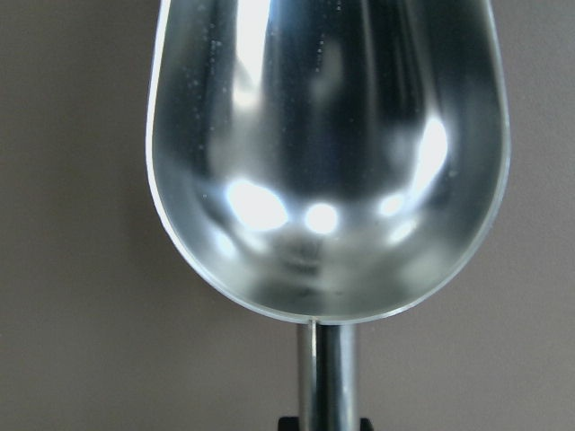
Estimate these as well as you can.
(1) Depth reading at the spot at (462, 39)? Write numbers in words.
Solution: five inches
(2) I need to know which is nearer the camera, the spot at (507, 72) or the spot at (173, 130).
Solution: the spot at (173, 130)
(3) Camera-to-spot at (482, 235) range? Write numbers in words.
Solution: five inches
(4) Does the spot at (189, 153) sit beyond the 2 inches mark from the camera? Return a boolean.
Solution: true
(5) Is the spot at (370, 150) nearer to the camera than the spot at (6, 377), or the other way round?
Solution: the spot at (370, 150)
(6) Work out how far the spot at (507, 72) is from the spot at (482, 235). Write numbers in words.
Solution: three inches
(7) What is the Euclidean distance between the spot at (6, 377) and the spot at (173, 130)? Write numbers in words.
Solution: six inches
